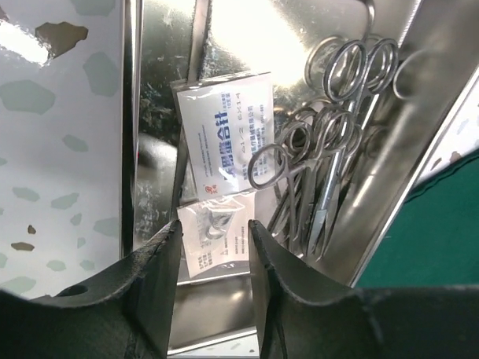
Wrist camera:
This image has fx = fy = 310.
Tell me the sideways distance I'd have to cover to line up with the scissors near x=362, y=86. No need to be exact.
It comes to 3 inches to the right.
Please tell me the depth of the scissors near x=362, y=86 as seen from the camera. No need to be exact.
The camera is 7 inches from the scissors near x=362, y=86.
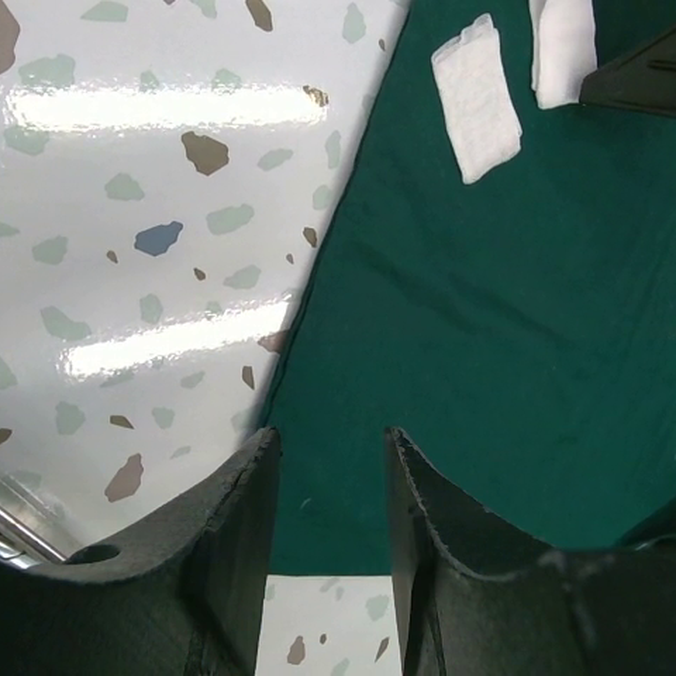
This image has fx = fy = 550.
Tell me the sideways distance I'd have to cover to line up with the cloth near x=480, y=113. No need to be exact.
It comes to 3 inches to the right.
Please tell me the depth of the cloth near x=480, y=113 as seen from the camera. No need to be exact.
The camera is 11 inches from the cloth near x=480, y=113.
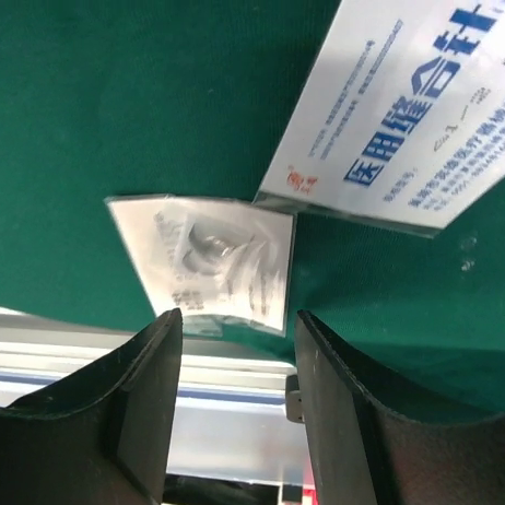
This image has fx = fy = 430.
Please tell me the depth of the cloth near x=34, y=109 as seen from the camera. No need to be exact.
The camera is 4 inches from the cloth near x=34, y=109.
